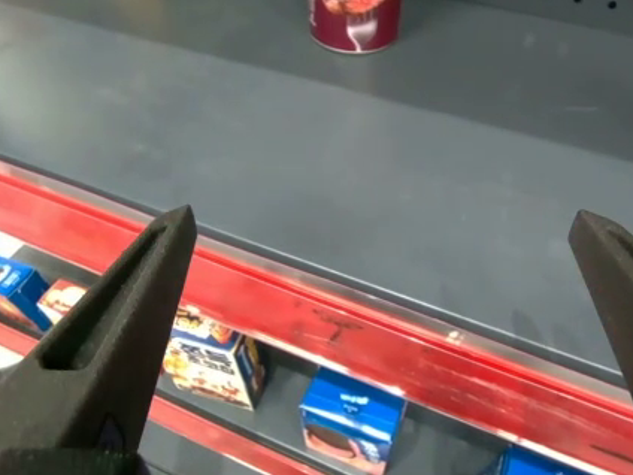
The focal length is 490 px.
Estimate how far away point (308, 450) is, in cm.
59.1
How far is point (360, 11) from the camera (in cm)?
34.9
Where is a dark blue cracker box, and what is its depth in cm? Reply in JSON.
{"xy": [351, 415], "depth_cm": 50.0}
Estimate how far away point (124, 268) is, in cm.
9.7
